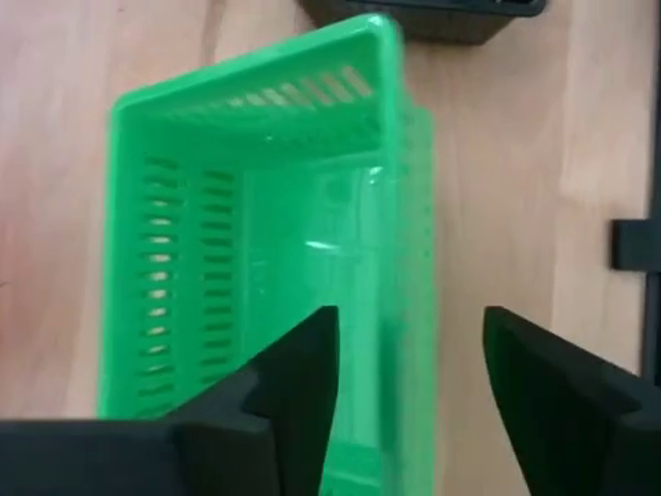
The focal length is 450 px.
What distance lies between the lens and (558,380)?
67mm

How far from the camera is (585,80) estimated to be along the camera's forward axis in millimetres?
214

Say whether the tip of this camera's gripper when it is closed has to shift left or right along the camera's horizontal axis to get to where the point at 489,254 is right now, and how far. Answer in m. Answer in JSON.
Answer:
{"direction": "right", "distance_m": 0.058}

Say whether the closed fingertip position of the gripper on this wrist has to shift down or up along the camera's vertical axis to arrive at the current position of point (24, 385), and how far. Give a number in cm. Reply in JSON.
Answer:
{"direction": "down", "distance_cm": 4.7}

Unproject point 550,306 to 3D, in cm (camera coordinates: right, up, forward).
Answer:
(10.8, -2.9, 20.9)

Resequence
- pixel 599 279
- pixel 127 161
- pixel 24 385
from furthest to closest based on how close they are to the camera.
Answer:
pixel 24 385, pixel 599 279, pixel 127 161

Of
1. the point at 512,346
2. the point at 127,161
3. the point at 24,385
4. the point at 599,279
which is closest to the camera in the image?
the point at 512,346

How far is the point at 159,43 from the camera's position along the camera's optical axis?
0.23 m

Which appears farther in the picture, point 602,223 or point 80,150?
point 80,150

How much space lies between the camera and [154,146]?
0.17 m

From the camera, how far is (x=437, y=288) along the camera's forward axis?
0.21m

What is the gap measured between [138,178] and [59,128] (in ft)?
0.35

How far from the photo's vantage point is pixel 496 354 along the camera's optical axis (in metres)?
0.09

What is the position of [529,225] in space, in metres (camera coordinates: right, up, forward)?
(0.098, 0.011, 0.213)

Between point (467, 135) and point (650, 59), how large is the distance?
0.10 metres

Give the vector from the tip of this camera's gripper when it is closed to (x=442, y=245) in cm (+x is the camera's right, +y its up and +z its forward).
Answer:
(3.5, 2.1, 10.8)

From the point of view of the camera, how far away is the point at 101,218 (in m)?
0.23

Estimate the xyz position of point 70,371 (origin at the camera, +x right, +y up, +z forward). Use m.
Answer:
(-0.126, -0.060, 0.227)

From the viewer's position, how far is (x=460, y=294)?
0.700ft

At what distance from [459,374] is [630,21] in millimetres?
199

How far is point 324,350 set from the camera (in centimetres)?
8.5

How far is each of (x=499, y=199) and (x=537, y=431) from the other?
159 mm

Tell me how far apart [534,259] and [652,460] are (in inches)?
6.96

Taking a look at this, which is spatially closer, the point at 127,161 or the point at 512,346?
the point at 512,346

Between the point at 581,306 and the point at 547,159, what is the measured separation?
75mm

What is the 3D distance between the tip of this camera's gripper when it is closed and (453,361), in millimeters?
116
